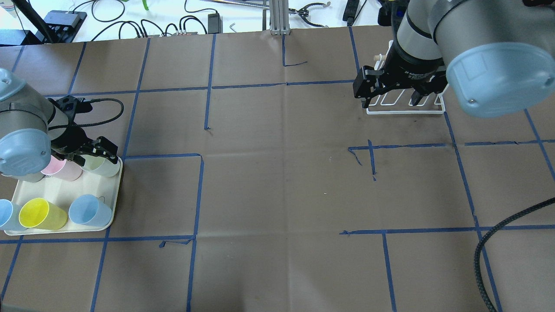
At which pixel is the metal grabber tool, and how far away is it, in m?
(303, 12), 1.209 m
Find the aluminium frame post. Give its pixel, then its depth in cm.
(279, 25), 103.2 cm
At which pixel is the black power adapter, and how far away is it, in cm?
(214, 21), 121.7 cm
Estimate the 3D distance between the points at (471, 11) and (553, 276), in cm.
76.8
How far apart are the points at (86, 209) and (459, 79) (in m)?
0.884
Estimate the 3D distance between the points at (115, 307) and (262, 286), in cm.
36.3
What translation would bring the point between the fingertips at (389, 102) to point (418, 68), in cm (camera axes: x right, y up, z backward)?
-1.6, 1.8, 15.7
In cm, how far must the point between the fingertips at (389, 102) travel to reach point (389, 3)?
18.0
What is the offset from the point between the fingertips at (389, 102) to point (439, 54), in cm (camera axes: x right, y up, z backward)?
-0.1, 2.9, 18.4
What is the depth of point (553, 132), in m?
0.867
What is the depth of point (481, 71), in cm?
26.1
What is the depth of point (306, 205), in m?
0.814
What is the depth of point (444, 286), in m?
0.719
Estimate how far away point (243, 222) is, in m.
0.805
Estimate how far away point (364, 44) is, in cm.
103.3
